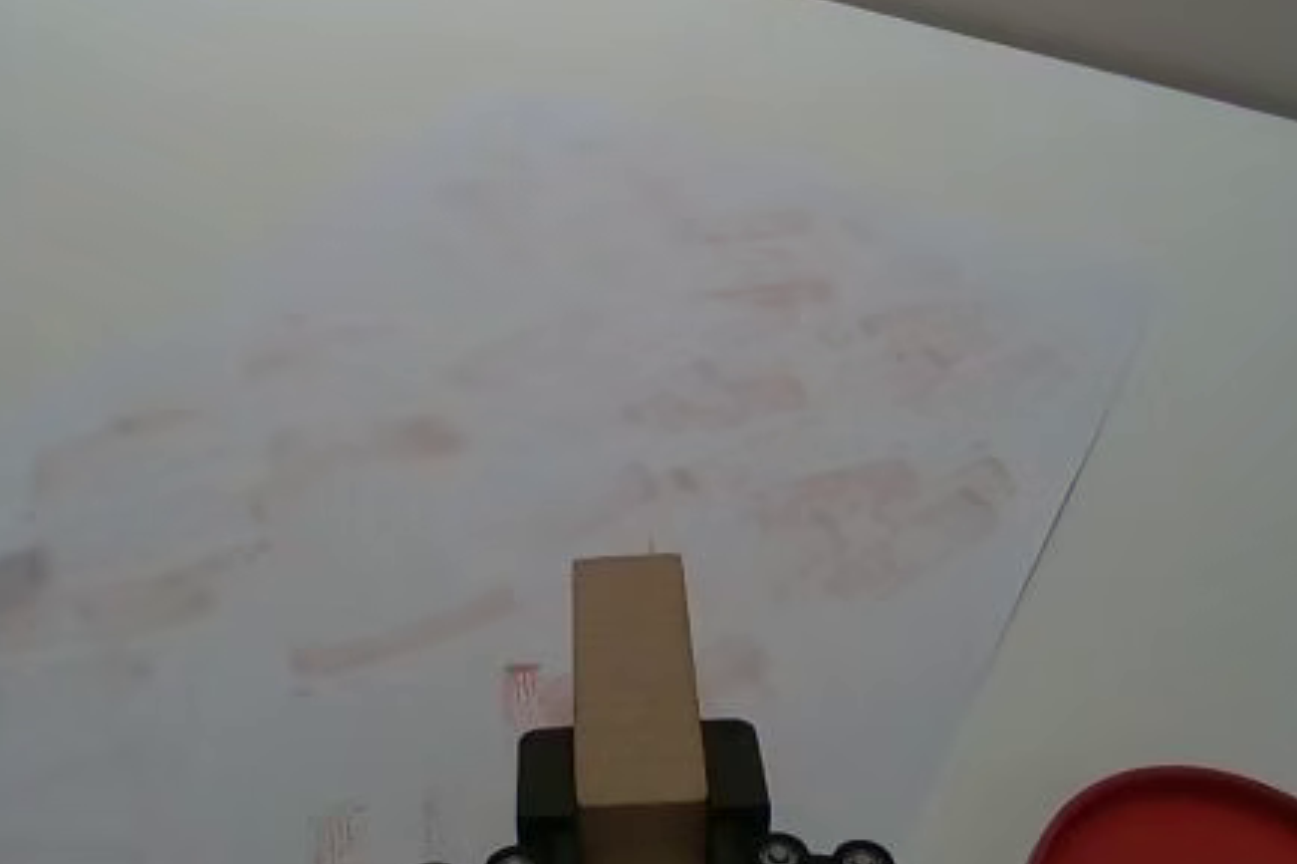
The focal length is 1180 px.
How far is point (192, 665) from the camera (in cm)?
22.1
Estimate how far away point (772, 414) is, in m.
0.277
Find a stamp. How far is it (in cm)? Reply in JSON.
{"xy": [635, 692], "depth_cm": 17.5}
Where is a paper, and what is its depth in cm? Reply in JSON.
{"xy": [404, 518], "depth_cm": 25.0}
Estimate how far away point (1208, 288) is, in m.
0.317
